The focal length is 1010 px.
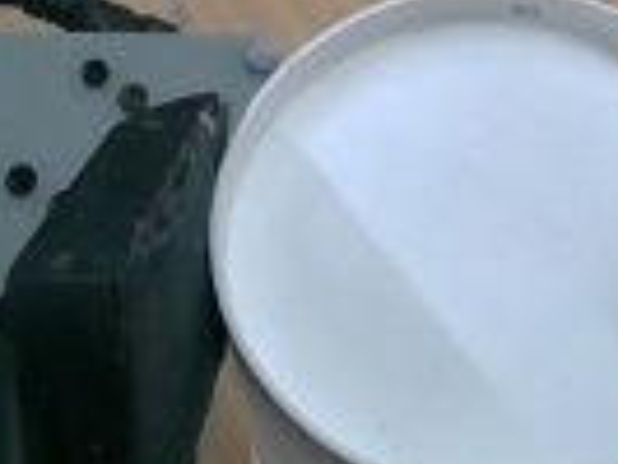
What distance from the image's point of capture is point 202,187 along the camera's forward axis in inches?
3.61

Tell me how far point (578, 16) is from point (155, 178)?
4.5cm

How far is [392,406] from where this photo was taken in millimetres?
82

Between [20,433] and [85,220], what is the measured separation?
0.061 feet

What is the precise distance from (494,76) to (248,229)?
28 mm

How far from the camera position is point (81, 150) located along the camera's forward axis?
14.8cm

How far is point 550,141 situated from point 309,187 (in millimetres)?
23

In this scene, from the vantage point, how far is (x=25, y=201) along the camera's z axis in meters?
0.143

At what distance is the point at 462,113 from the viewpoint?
3.75 inches

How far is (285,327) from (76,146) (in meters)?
0.072

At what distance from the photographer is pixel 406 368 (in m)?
0.084

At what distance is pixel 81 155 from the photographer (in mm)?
148

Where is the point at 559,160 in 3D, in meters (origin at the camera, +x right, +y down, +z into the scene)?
(0.023, -0.007, 0.092)

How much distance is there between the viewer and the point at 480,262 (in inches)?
3.46

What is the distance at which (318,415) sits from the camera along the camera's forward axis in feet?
0.270

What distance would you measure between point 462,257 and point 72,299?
3.4 centimetres

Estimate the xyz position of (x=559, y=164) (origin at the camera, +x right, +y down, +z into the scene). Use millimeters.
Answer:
(23, -6, 92)

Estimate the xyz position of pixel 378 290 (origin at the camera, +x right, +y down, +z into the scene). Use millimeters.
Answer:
(6, 5, 87)
